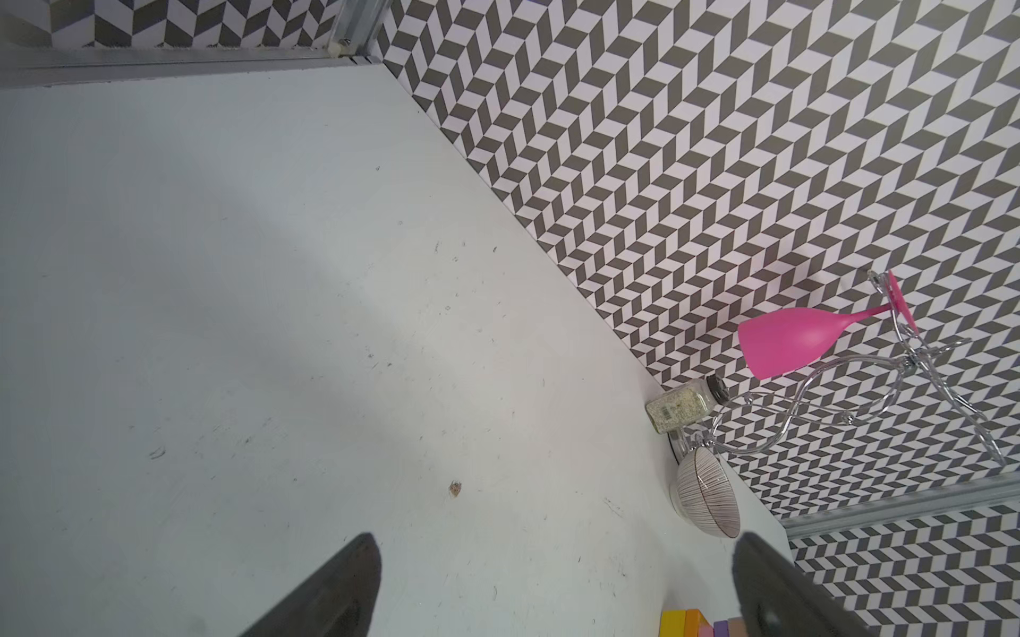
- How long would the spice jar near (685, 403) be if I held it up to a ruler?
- approx. 117 millimetres
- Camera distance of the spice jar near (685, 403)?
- approx. 530 millimetres
